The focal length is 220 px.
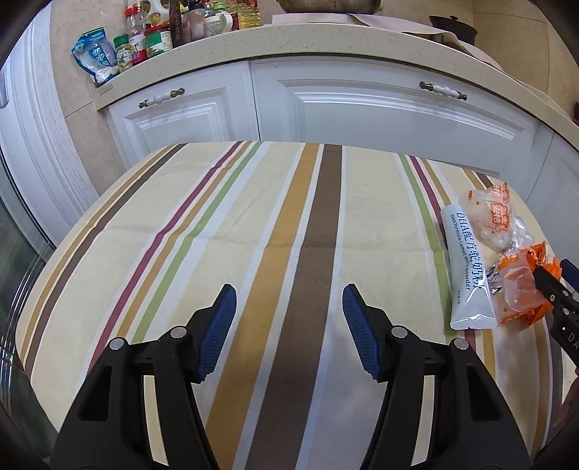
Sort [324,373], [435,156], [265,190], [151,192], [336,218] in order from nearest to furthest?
[324,373]
[336,218]
[265,190]
[151,192]
[435,156]

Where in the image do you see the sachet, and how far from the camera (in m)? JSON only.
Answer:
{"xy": [466, 267], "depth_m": 0.142}

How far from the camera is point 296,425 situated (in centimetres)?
10.4

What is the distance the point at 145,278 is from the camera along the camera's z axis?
0.189 metres

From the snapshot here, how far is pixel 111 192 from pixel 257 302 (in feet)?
1.222

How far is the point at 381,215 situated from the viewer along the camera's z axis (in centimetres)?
23.0

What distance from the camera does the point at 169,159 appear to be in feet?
1.234

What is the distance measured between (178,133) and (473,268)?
57.5cm

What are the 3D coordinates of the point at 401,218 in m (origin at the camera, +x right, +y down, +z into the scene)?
(0.122, -0.017, 0.225)

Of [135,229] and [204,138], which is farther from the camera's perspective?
[204,138]

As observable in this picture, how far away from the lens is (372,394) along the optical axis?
0.371 feet

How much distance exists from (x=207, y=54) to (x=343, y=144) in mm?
351

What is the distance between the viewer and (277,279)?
184 mm

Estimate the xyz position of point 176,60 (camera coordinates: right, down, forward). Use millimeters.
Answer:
(-231, -350, 306)

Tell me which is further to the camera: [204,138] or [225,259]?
[204,138]

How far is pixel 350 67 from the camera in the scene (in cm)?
32.9

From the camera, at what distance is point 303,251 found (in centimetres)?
20.3

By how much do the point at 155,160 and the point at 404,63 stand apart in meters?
0.540
